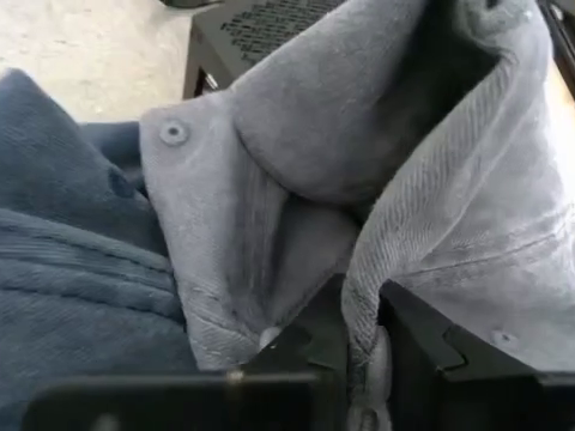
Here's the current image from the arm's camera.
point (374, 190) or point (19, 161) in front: Point (19, 161).
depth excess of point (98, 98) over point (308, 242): 1001 mm.
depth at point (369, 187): 121 mm.
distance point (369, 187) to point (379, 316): 47 mm.
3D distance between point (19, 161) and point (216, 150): 42 mm.
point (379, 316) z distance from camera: 86 mm.
